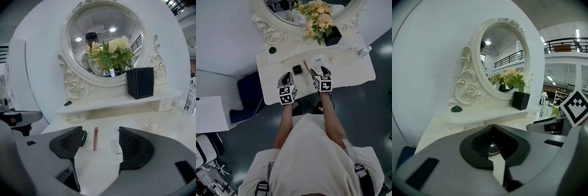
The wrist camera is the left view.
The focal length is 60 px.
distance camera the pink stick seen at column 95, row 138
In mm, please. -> About 191 millimeters
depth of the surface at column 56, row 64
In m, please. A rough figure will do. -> About 0.36 meters
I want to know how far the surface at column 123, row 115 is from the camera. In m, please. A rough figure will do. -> About 0.27 meters
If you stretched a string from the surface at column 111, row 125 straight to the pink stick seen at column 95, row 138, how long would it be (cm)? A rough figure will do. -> About 9 centimeters
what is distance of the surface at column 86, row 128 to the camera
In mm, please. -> About 250 millimeters
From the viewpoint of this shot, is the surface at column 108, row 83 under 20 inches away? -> Yes
